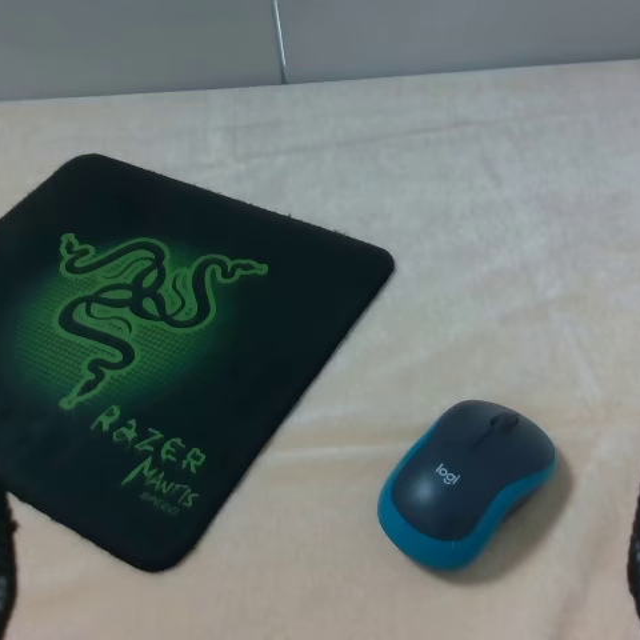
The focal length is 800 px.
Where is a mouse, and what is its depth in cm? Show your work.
Position in the image: (468, 484)
Endpoints: (400, 550), (523, 416)
Apparent size = √((523 − 400)² + (550 − 416)²) = 182 px
Actual size ≈ 9.0 cm
Distance = focal length × actual size / apparent size = 800 × 9.0 / 182 = 39.6 cm
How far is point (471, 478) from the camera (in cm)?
36.7
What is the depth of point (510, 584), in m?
0.371
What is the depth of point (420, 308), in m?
0.493
